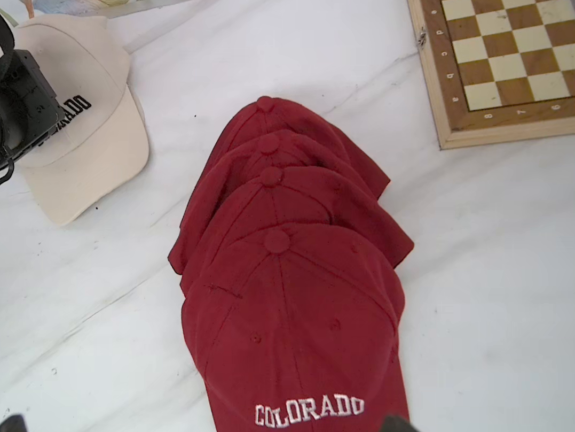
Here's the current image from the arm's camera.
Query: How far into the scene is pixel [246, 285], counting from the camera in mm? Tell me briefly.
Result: In camera coordinates, pixel [246, 285] has a depth of 245 millimetres.
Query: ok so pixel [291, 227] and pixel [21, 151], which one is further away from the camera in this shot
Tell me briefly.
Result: Of pixel [291, 227] and pixel [21, 151], the more remote from the camera is pixel [21, 151].
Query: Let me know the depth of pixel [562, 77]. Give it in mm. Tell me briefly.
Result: In camera coordinates, pixel [562, 77] has a depth of 395 millimetres.
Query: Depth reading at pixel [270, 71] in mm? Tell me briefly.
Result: The camera is separated from pixel [270, 71] by 455 millimetres.
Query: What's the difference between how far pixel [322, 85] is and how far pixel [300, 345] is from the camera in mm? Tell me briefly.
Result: Taking pixel [300, 345] as the reference, pixel [322, 85] is farther away by 202 millimetres.
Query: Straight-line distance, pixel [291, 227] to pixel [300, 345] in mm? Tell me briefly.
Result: The 3D distance between pixel [291, 227] and pixel [300, 345] comes to 73 millimetres.
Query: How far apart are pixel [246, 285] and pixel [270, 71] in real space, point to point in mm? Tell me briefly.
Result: The estimated distance from pixel [270, 71] to pixel [246, 285] is 296 millimetres.
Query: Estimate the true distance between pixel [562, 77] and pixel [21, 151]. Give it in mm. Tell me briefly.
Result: The distance separating pixel [562, 77] and pixel [21, 151] is roughly 494 millimetres.
